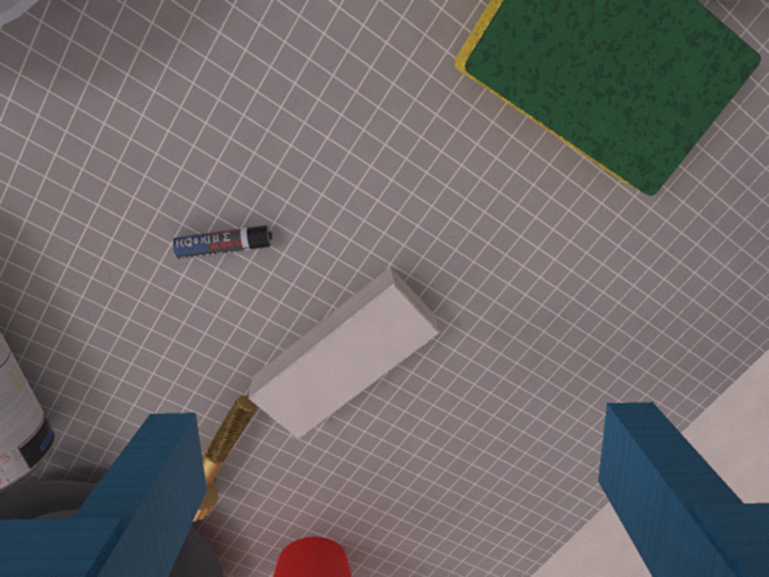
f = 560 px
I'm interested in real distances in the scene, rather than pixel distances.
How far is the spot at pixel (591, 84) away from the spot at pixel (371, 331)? 5.7 inches
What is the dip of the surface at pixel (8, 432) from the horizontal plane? 60 deg
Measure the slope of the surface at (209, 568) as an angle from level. 23 deg
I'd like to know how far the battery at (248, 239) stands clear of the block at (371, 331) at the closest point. 1.9 inches
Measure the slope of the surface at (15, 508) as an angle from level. 23 deg
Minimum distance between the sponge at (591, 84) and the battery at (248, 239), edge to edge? 4.4 inches
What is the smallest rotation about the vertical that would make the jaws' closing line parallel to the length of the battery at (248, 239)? 5 deg
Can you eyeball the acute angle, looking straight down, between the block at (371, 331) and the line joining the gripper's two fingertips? 38 deg
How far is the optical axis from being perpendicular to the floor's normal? 64 deg
